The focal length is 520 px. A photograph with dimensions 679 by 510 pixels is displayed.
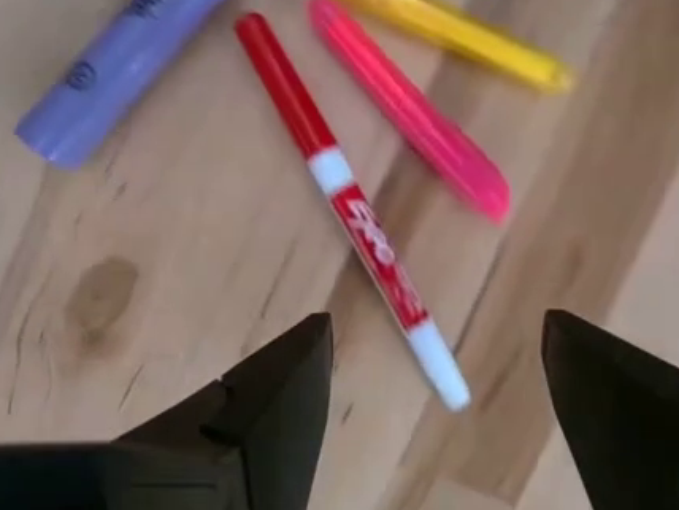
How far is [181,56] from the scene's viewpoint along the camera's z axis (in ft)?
0.535

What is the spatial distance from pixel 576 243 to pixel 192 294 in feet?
0.412

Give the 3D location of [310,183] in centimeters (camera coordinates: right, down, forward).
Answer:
(-0.9, -2.3, 16.5)

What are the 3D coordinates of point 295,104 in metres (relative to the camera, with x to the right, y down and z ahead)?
(-0.013, -0.046, 0.157)

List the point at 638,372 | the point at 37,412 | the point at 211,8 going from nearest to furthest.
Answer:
1. the point at 638,372
2. the point at 211,8
3. the point at 37,412

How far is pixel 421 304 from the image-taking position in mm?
163

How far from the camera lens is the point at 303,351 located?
0.283ft

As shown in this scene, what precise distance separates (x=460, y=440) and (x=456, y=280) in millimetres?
54

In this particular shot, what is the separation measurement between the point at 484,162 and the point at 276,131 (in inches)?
2.60

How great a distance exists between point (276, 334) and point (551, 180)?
4.02 inches

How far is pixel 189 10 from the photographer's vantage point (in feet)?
0.493

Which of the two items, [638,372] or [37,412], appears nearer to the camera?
[638,372]

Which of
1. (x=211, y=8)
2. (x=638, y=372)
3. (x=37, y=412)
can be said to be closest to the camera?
(x=638, y=372)

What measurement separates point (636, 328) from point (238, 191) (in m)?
0.139

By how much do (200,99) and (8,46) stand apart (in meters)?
0.059

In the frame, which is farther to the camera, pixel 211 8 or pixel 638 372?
pixel 211 8

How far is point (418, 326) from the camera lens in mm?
161

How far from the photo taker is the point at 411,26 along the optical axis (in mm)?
153

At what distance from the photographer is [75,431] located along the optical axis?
17.6 centimetres

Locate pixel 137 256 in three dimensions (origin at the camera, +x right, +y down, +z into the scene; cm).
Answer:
(-6.3, 0.0, 16.9)

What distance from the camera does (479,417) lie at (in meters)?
0.169

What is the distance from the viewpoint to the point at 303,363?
3.27 inches

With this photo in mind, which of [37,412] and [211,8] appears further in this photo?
[37,412]
